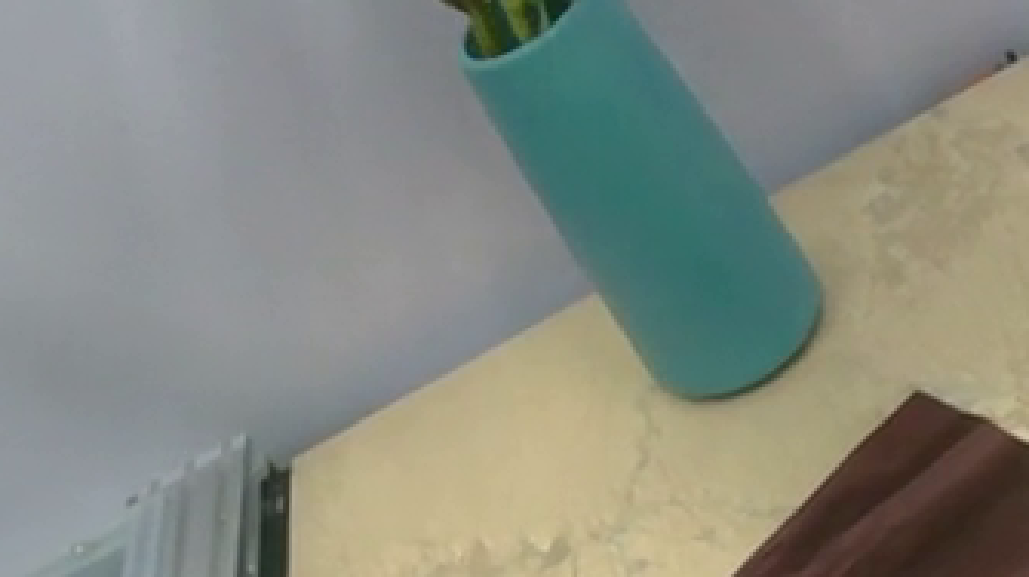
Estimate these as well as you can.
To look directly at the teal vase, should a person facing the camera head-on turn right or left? left
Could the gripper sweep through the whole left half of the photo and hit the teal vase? no
